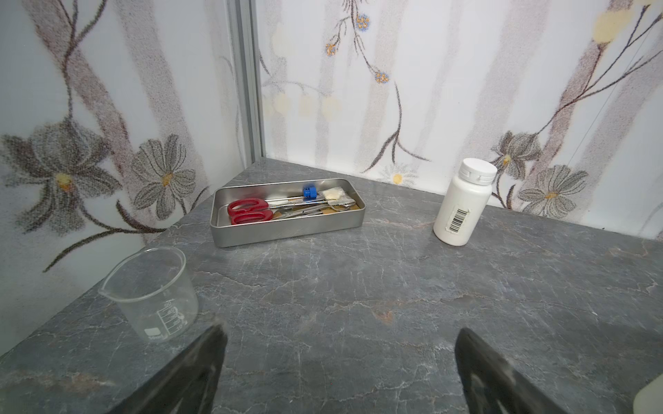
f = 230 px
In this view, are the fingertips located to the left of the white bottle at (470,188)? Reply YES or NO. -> YES
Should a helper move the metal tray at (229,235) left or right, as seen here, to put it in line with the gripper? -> right
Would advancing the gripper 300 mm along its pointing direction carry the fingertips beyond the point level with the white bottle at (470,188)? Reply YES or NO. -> YES
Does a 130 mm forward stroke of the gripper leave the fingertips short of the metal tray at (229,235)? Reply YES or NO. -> YES
